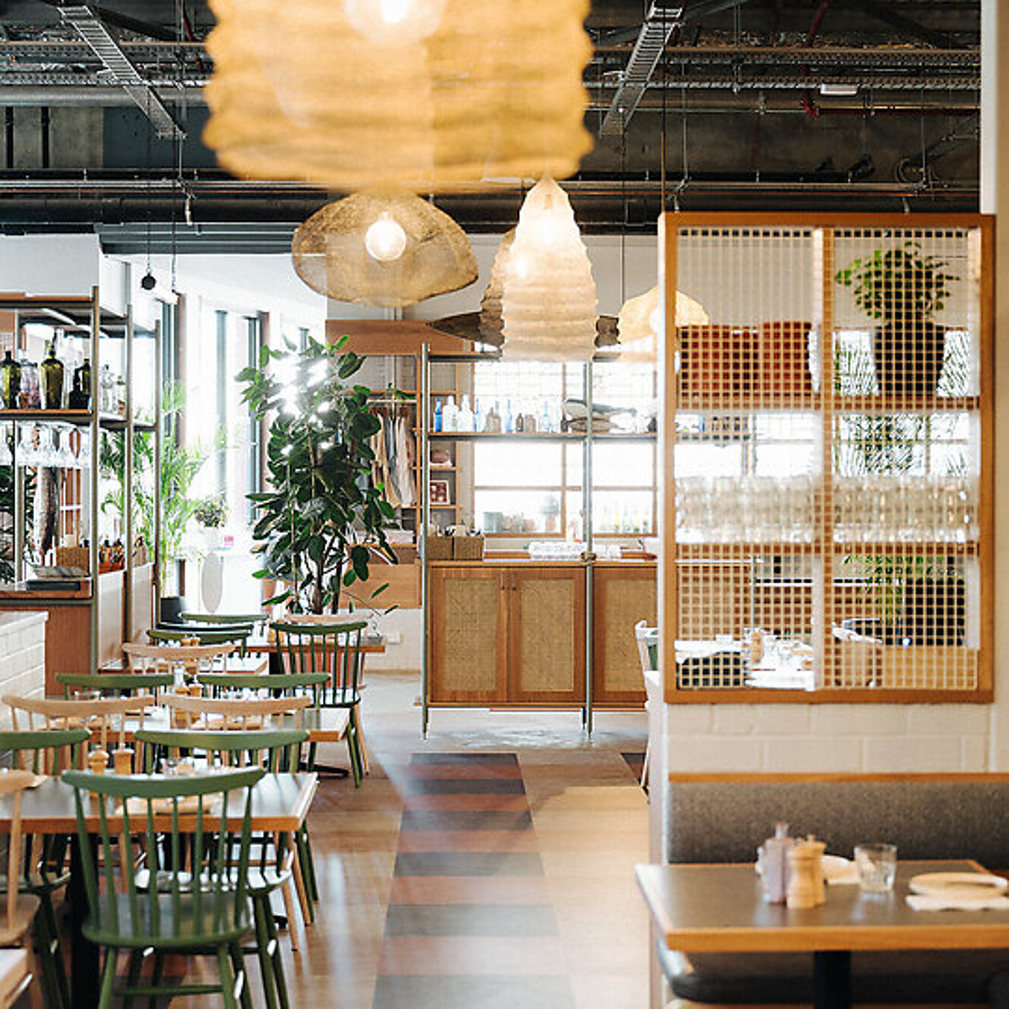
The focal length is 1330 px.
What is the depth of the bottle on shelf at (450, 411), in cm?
1126.6
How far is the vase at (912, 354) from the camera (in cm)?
414.8
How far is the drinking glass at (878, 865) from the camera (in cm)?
330.3
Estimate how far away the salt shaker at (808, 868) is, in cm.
320.9
